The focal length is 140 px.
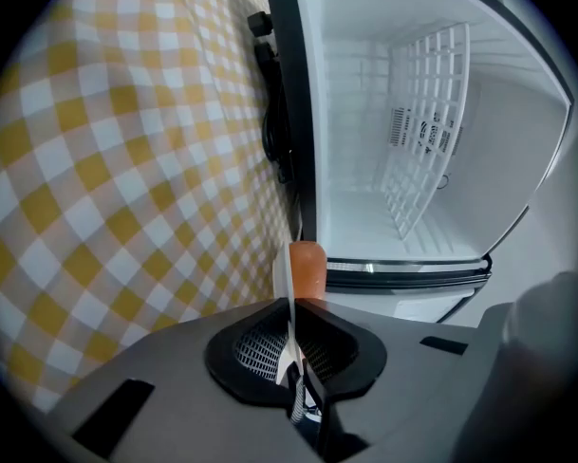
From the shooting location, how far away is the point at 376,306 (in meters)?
0.223

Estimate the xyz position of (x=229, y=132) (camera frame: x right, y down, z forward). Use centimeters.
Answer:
(-4.1, -6.8, 8.2)

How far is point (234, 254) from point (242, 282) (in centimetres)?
2.6

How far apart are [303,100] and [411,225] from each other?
26.6 centimetres

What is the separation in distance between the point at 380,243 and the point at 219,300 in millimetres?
285

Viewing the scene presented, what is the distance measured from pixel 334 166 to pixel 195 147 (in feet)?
1.119

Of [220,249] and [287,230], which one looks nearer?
[220,249]

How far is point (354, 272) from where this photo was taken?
0.247 meters

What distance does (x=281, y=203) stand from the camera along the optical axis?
20.3cm

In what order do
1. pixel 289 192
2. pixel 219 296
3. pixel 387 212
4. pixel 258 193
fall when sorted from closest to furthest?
pixel 219 296 < pixel 258 193 < pixel 289 192 < pixel 387 212

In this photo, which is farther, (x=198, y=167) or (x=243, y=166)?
(x=243, y=166)

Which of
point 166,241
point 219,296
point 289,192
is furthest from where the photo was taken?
point 289,192

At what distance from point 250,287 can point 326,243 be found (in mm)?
183

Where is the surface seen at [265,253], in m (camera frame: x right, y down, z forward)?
(-0.025, 0.024, 0.152)

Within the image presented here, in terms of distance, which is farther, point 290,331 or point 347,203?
point 347,203

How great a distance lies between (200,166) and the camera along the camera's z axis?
0.065 metres

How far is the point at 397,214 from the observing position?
270 millimetres

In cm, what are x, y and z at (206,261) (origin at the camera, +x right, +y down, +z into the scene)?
(-4.7, 1.7, 7.4)

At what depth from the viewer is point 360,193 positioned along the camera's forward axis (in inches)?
14.24

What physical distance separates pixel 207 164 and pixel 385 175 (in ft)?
1.318

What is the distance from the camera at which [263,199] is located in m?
0.146

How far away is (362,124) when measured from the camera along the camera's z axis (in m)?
0.245

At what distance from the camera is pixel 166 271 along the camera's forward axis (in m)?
0.050
